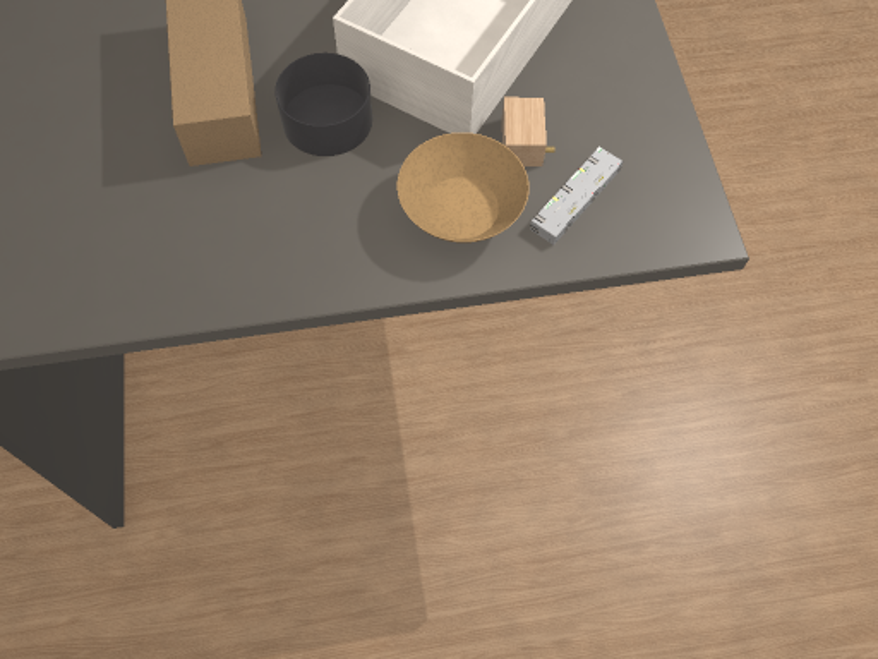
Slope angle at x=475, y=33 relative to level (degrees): 0 deg
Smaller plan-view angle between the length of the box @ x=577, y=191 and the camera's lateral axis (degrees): 51 deg
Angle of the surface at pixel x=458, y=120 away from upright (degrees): 0 deg
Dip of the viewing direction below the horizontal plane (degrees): 64 deg
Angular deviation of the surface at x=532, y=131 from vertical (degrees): 90 deg
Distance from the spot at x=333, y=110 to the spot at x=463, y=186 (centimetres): 21.2 cm
